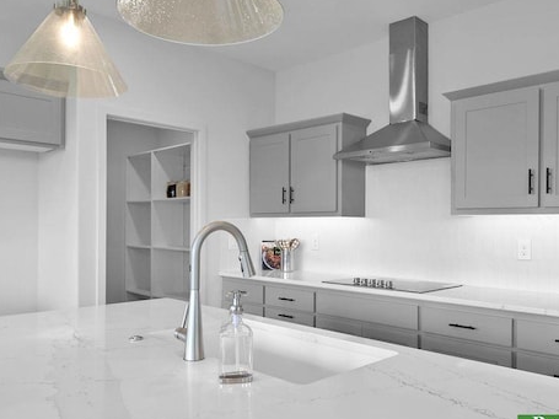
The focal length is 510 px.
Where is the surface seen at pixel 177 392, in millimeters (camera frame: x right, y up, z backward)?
(-239, -430, -1215)

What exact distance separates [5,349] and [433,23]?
3.28 m

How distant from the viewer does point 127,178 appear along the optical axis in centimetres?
539

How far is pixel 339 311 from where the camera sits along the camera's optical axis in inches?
133

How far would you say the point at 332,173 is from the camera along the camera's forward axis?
385 cm

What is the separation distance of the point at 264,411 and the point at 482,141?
2.43 metres

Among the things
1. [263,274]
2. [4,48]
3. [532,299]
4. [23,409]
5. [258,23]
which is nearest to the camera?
[23,409]

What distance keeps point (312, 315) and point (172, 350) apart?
6.68ft

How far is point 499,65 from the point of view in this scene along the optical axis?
325 cm

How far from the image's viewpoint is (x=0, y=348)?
1.65 metres

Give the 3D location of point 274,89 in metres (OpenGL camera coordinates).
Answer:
(-0.04, 1.15, -4.82)

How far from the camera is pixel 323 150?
3.90m

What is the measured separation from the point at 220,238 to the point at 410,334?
6.23 ft

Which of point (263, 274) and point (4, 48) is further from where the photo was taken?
point (263, 274)

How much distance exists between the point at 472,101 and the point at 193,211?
2.29 m

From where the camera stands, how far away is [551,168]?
271cm

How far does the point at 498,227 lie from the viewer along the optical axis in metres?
3.21

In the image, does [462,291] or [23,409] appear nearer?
[23,409]

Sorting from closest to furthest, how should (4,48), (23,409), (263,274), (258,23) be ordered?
(23,409) < (258,23) < (4,48) < (263,274)

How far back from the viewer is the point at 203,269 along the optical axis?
4.23 metres

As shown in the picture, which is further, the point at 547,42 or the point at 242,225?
the point at 242,225

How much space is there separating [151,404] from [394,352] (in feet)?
2.42

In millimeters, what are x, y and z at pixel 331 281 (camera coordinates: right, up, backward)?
(359, -500, -3506)
